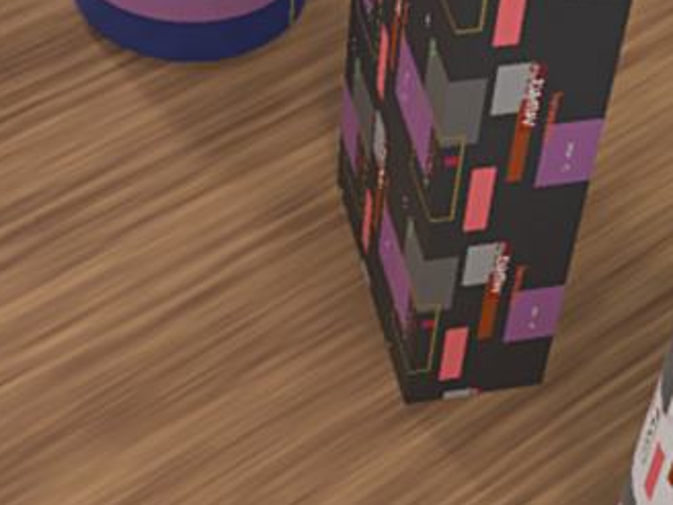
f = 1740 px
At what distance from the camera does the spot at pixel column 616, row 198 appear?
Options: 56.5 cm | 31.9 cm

56.5 cm

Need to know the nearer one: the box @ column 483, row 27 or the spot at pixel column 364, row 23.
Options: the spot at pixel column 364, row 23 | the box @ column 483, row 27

the box @ column 483, row 27

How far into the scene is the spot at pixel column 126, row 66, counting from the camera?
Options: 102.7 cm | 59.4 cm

59.4 cm

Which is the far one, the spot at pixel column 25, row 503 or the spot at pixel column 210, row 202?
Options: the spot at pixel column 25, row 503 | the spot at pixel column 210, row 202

the spot at pixel column 210, row 202

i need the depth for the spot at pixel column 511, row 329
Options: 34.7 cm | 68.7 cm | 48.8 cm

48.8 cm

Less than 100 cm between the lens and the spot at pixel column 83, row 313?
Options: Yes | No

Yes

